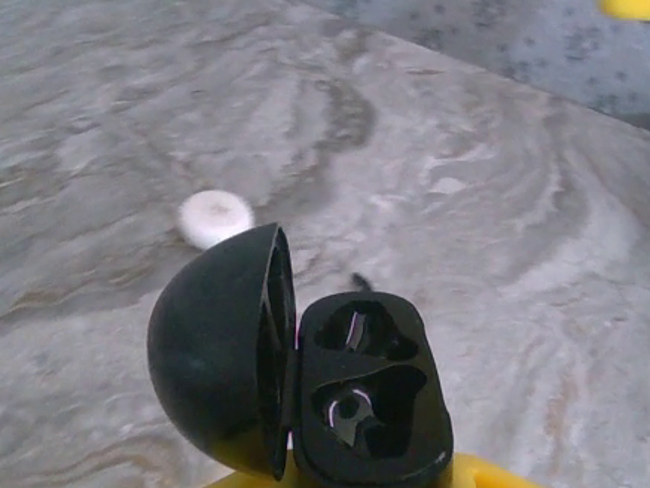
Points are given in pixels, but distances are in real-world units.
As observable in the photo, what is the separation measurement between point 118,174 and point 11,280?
11.5cm

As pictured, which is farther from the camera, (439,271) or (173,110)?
(173,110)

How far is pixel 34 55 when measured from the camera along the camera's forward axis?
533mm

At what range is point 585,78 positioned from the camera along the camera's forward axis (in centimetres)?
69.5

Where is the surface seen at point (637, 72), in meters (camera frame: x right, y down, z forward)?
(0.366, -0.201, 0.667)

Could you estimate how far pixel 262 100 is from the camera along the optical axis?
54.1 cm

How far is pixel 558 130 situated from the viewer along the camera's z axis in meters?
0.594

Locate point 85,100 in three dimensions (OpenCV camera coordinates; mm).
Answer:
(-197, -118, 501)

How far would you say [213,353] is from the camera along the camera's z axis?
6.6 centimetres

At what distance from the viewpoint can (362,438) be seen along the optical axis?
0.074 meters

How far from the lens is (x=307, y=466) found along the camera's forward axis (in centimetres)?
6.7

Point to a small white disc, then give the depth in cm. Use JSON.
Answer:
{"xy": [214, 219], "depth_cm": 39.9}

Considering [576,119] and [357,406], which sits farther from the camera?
[576,119]

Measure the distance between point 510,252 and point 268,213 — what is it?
191 millimetres

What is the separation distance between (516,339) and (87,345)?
10.79 inches

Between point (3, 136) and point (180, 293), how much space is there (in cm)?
44.9

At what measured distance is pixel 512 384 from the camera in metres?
0.366

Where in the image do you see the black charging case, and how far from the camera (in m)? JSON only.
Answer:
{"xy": [369, 415], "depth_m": 0.078}

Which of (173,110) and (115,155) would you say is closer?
(115,155)
